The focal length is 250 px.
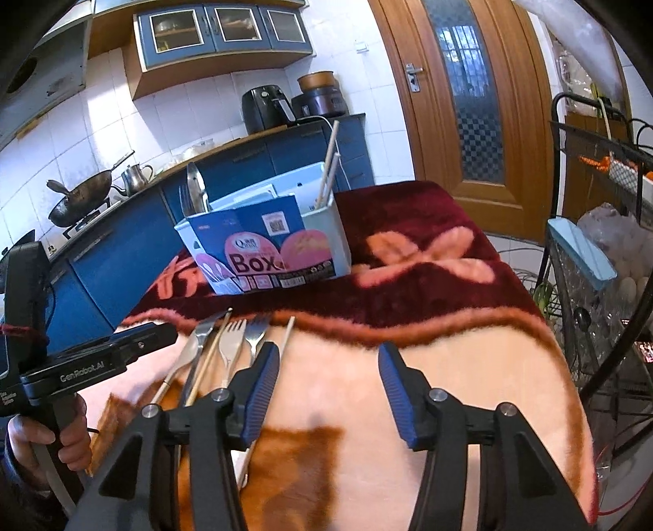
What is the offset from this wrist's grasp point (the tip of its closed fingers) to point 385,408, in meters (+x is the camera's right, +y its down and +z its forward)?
(0.036, 0.042, 0.013)

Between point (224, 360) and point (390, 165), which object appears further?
point (390, 165)

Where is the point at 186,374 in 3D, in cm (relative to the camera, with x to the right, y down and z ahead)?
(-13.7, 8.9, 20.5)

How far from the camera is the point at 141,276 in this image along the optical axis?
63.4 cm

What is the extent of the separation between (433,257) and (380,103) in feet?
4.507

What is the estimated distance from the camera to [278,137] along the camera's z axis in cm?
91.6

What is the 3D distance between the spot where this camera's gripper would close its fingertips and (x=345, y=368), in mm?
53

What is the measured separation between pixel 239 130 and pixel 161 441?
5.225ft

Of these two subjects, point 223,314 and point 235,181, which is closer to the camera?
point 223,314

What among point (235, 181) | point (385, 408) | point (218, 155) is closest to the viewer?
point (385, 408)

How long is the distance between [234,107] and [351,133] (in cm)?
72.9

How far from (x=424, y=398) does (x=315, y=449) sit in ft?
0.302

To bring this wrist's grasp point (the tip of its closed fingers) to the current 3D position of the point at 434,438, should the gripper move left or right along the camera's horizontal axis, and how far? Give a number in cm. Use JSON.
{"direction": "right", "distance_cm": 3.2}

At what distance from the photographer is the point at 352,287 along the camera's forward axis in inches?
9.69

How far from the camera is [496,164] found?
100.2cm

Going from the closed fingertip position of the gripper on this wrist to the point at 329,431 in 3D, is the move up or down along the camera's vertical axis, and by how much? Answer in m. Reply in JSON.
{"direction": "down", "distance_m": 0.056}

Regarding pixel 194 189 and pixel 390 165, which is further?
pixel 390 165

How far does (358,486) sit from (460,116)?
4.838 feet

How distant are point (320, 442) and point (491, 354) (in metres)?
0.130

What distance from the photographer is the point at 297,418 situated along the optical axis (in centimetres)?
15.1

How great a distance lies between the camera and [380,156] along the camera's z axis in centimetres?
141.4

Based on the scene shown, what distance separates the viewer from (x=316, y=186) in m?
0.268

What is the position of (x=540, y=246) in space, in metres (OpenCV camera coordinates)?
(1.232, -0.212, 1.041)

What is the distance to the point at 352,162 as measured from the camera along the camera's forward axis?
132.5 centimetres

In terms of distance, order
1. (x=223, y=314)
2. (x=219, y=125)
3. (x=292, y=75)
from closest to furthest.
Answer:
(x=223, y=314)
(x=219, y=125)
(x=292, y=75)

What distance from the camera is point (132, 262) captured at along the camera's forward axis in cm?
59.9

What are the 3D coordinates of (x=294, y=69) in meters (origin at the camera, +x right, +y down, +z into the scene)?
(-0.230, -1.498, 1.266)
